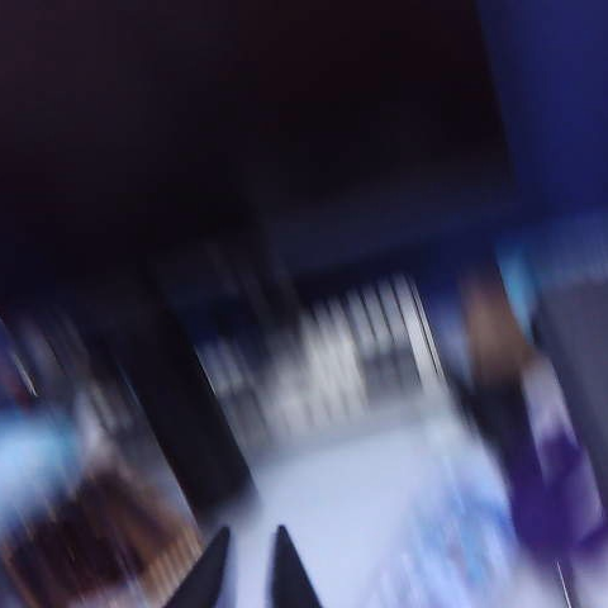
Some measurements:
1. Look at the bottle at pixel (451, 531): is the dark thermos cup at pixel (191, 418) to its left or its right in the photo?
left
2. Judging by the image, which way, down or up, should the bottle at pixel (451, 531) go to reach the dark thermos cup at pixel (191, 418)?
up
